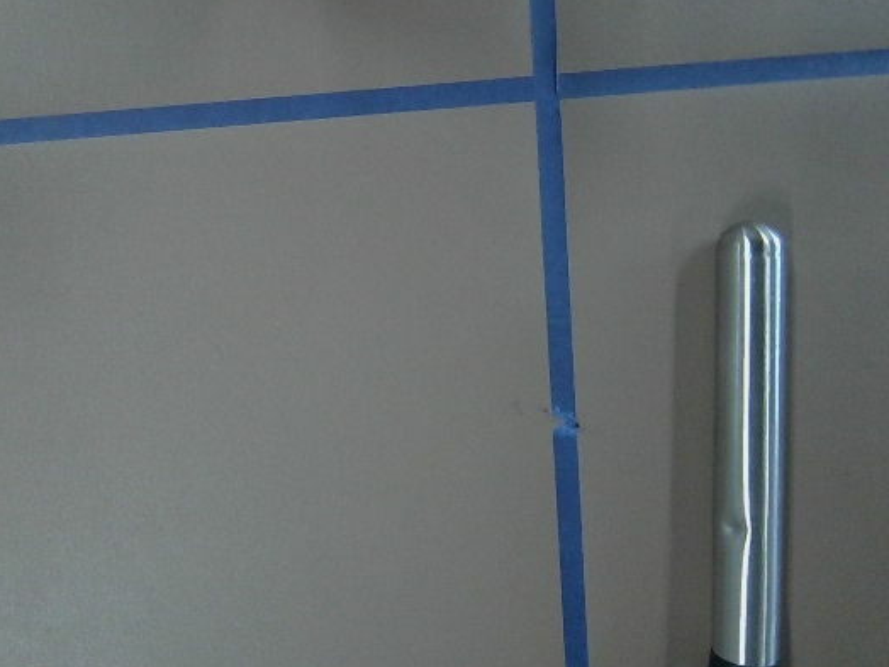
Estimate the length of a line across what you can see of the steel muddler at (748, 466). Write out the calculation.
Real size ≈ 2.8 cm
Endpoints: (714, 466), (787, 468)
Apparent size = √((787 - 714)² + (468 - 466)²) = 73 px
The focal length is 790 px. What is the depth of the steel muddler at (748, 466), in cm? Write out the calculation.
Depth = focal length · real size / apparent size = 790 · 2.8 / 73 = 30.3 cm
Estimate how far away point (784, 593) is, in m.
0.33
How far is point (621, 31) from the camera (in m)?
0.31
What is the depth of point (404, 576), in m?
0.33
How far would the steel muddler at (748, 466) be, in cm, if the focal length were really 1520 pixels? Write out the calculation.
Depth = focal length · real size / apparent size = 1520 · 2.8 / 73 = 58.3 cm
